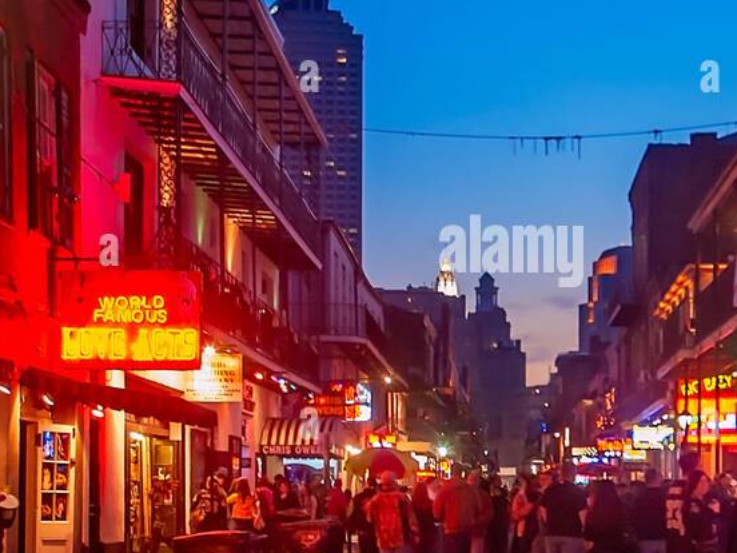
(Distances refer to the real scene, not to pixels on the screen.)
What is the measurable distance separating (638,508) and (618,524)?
41 centimetres

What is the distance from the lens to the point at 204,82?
33.4 metres

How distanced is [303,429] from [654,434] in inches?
526

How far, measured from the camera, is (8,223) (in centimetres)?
2093

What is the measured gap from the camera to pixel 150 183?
3046 centimetres

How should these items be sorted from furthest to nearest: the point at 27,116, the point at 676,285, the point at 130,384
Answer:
the point at 676,285 > the point at 130,384 > the point at 27,116

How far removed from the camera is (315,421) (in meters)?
55.1

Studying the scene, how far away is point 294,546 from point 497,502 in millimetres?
8815

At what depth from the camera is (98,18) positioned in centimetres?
2654

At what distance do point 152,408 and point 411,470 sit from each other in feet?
109

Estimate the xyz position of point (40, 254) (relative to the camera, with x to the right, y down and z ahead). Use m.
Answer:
(-4.11, -0.27, 22.44)

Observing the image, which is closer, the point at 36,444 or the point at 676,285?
the point at 36,444

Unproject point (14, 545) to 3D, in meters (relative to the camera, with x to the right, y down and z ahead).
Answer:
(-4.24, 3.23, 21.34)

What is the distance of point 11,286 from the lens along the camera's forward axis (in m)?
20.7

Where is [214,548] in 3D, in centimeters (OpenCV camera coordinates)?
(-146, 259, 1675)

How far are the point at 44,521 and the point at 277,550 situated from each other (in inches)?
388

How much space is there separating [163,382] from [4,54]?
9.43 meters

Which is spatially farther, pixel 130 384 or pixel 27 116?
pixel 130 384

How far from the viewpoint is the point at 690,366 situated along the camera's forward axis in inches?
2093

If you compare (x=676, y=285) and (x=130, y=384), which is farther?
(x=676, y=285)

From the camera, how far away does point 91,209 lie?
2569cm

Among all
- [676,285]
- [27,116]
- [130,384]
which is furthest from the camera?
[676,285]

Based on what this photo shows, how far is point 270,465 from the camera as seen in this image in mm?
45860
